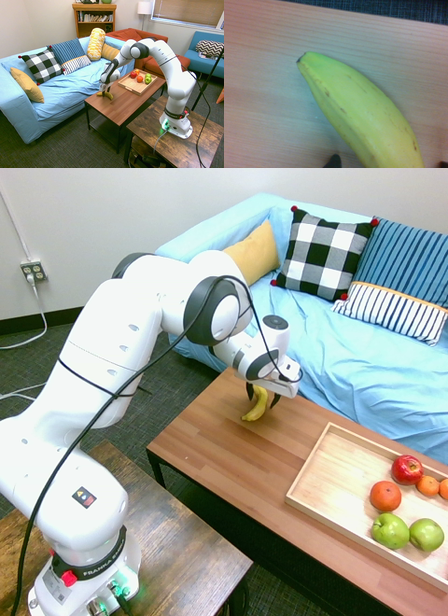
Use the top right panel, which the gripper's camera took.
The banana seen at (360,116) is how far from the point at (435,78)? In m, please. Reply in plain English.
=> Around 0.065 metres.
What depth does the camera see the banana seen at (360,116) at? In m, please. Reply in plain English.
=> 0.111 metres.
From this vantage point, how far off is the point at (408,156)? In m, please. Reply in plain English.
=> That's 0.109 metres.
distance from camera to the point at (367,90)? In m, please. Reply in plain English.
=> Estimated at 0.119 metres.
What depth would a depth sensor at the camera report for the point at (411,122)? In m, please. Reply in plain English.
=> That's 0.143 metres.
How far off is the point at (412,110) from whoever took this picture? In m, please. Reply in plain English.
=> About 0.143 metres from the camera.
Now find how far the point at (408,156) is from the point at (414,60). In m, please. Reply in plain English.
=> Around 0.065 metres, point to point.
